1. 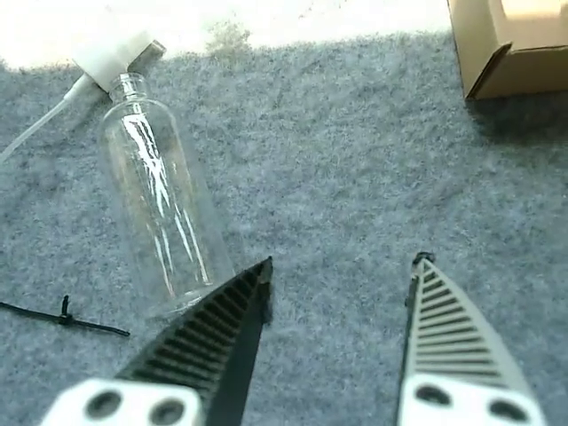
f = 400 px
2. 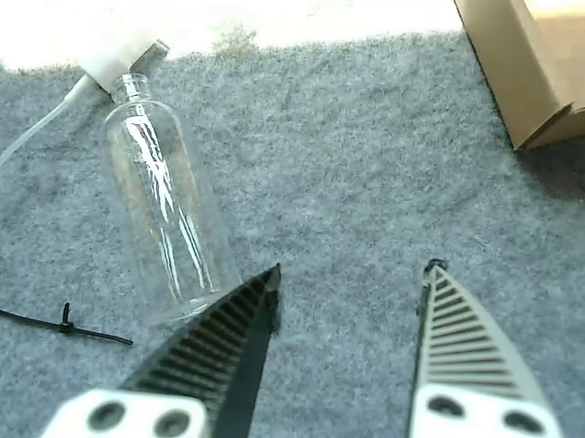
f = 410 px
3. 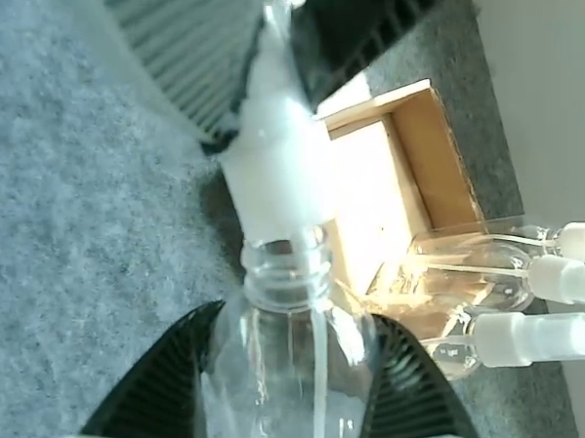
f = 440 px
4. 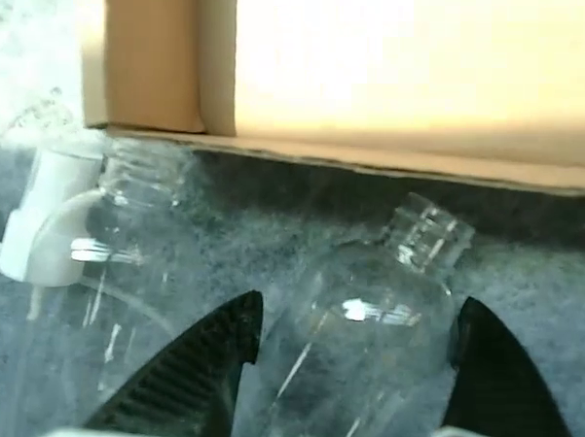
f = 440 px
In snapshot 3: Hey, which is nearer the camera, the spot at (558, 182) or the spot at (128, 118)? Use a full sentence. Comparing the spot at (558, 182) and the spot at (128, 118), the smaller distance from the camera belongs to the spot at (128, 118).
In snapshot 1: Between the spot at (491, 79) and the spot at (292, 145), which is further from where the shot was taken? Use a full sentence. Looking at the spot at (292, 145) and the spot at (491, 79), the one further back is the spot at (292, 145).
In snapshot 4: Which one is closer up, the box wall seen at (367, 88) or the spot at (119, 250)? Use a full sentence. Between the box wall seen at (367, 88) and the spot at (119, 250), the lens is nearest to the box wall seen at (367, 88).
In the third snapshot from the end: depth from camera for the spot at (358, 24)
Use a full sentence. The distance between the lens and the spot at (358, 24) is 205 millimetres.
